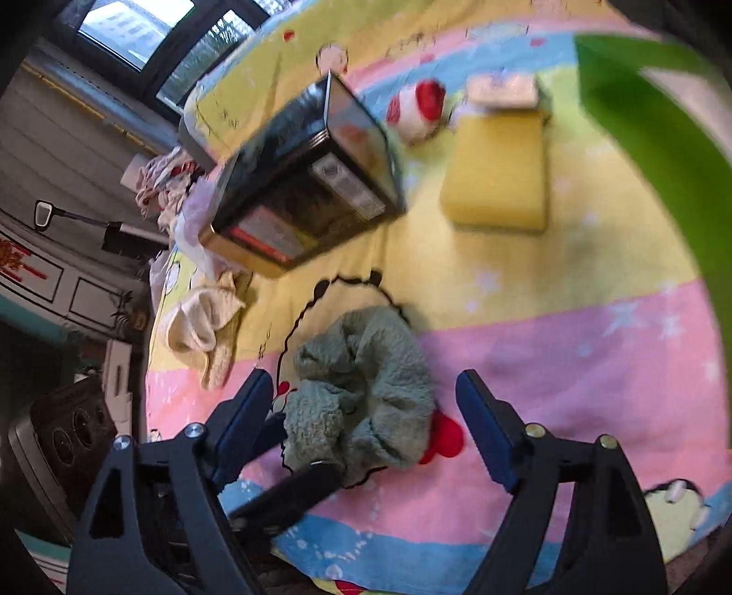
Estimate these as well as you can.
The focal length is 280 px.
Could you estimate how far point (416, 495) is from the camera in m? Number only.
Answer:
0.124
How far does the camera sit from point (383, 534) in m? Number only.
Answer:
0.121
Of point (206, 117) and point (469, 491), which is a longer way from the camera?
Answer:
point (206, 117)
